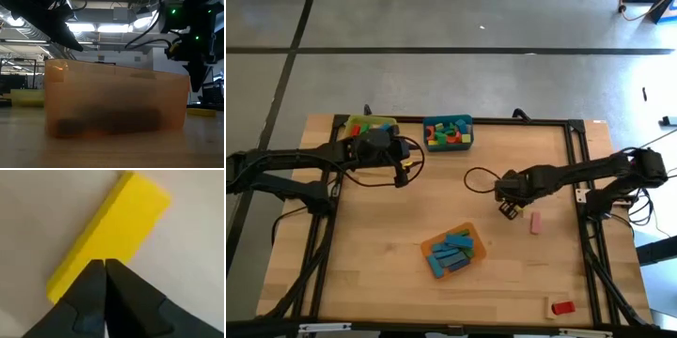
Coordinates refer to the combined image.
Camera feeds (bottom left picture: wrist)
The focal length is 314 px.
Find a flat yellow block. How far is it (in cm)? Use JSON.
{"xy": [110, 233], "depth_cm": 15.7}
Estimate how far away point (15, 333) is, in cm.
17.4
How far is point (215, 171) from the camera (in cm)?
17.0
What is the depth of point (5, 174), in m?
0.155
